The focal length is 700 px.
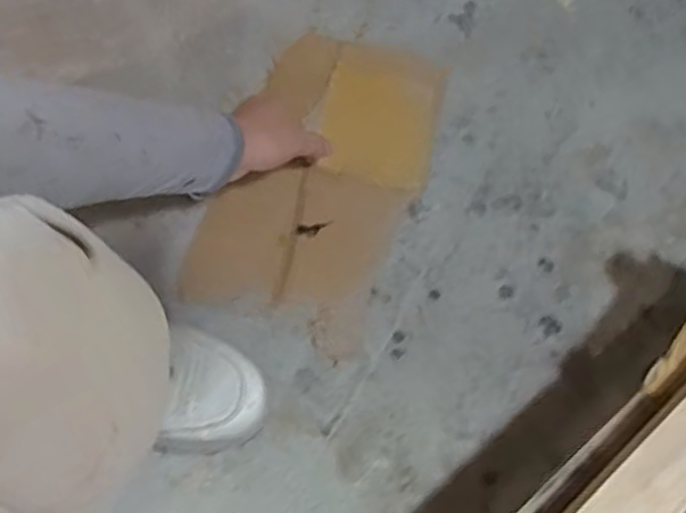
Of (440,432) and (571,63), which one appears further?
(571,63)

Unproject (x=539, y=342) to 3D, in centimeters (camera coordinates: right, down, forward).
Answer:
(17.1, 7.5, 61.1)

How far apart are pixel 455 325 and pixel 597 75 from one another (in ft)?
1.062

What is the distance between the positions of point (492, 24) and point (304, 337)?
404 millimetres

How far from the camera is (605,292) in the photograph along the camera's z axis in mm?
633

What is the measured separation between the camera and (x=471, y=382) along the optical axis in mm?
595

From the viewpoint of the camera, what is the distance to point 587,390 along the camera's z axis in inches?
22.98

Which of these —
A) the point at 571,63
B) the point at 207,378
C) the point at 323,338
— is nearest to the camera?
the point at 207,378

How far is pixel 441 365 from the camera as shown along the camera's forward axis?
601mm

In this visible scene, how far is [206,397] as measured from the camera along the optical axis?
536 millimetres

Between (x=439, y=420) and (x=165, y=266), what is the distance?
27.2 centimetres

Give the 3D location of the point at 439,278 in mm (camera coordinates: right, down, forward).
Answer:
(87, 19, 632)

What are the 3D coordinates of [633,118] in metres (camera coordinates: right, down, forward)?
(0.296, -0.140, 0.717)

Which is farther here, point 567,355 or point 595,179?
point 595,179

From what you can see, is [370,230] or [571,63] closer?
[370,230]

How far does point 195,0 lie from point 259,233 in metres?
0.291

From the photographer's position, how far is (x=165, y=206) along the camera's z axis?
64.9cm

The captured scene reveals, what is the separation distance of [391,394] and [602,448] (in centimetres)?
18.1

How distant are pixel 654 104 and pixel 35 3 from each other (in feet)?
2.138

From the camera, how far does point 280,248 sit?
0.633 meters

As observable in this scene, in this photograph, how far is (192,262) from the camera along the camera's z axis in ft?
2.057

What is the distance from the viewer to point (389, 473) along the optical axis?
563mm

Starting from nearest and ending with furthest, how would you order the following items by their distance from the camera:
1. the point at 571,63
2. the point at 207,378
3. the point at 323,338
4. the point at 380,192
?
the point at 207,378, the point at 323,338, the point at 380,192, the point at 571,63
